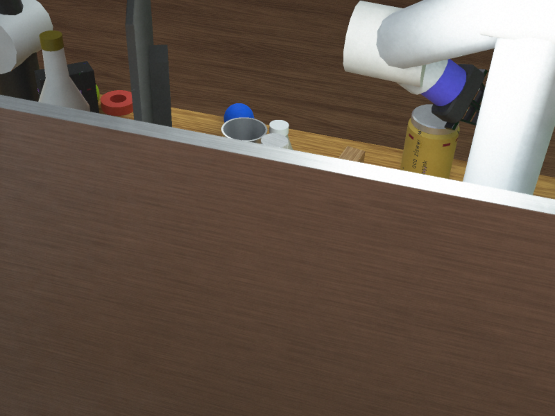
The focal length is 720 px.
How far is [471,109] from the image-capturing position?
1.04m

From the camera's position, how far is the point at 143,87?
0.80 meters

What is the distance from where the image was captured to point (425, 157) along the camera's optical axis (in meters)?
1.18

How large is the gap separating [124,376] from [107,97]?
0.73 m

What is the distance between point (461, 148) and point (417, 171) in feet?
5.70

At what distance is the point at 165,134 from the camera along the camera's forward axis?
616 mm

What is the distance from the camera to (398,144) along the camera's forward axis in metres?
2.86

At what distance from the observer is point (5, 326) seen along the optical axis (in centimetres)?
83.5

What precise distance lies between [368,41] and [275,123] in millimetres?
234

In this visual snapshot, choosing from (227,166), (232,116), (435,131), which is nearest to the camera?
(227,166)

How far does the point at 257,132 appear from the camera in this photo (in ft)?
4.04

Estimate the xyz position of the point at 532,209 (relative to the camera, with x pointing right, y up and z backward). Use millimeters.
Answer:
(194, -1, -553)

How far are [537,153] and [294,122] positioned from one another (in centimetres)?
226.8

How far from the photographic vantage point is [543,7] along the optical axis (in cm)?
61.9

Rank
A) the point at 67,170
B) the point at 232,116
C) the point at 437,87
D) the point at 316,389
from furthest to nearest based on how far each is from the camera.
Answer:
the point at 232,116
the point at 437,87
the point at 316,389
the point at 67,170

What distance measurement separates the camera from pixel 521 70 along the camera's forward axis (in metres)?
0.67

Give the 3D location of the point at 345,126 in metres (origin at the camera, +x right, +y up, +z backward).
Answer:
(0.279, 0.332, -2.956)

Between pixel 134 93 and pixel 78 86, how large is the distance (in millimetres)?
529

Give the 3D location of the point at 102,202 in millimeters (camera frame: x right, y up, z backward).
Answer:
(-163, 5, -674)

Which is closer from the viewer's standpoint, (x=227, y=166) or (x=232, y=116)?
(x=227, y=166)

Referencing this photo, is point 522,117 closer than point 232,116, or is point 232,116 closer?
point 522,117

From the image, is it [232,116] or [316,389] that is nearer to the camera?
[316,389]

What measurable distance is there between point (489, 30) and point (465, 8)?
77 millimetres
